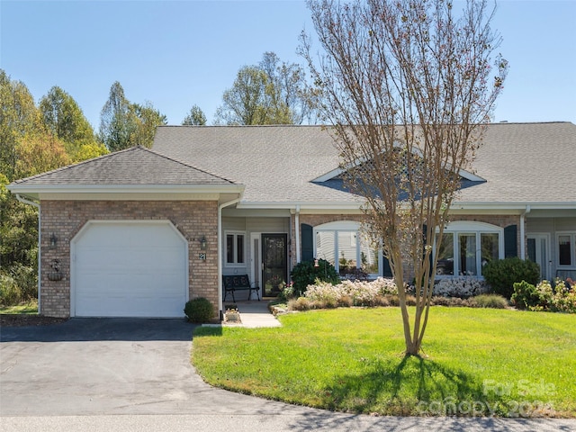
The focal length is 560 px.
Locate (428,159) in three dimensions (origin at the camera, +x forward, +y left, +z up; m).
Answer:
(8.33, -2.11, 0.84)

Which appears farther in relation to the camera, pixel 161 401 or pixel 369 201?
pixel 369 201

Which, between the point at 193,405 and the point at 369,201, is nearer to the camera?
the point at 193,405

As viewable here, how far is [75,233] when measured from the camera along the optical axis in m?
12.2

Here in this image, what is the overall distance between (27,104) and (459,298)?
26288 mm

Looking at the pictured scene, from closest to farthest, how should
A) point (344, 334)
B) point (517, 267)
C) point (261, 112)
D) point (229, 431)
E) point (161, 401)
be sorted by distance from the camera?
point (229, 431)
point (161, 401)
point (344, 334)
point (517, 267)
point (261, 112)

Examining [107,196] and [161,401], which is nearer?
[161,401]

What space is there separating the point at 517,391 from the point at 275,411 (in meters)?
2.96

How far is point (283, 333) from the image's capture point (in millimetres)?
10648

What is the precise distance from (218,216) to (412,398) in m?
6.85

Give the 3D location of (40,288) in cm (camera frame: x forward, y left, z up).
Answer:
(1215, 540, -158)

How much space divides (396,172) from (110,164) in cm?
726

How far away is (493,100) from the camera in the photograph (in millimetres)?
8281

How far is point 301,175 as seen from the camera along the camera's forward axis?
60.9 ft

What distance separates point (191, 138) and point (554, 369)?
17066 millimetres

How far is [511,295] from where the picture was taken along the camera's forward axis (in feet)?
49.7

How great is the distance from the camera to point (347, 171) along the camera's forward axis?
8.73m

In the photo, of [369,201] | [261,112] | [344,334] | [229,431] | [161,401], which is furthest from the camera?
[261,112]

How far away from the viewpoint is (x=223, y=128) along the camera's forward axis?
2317cm

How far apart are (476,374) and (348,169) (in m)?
3.48

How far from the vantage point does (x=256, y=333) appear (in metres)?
10.6

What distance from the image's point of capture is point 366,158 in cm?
851

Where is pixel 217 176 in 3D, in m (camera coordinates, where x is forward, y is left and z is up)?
(12.26, 1.56, 0.86)
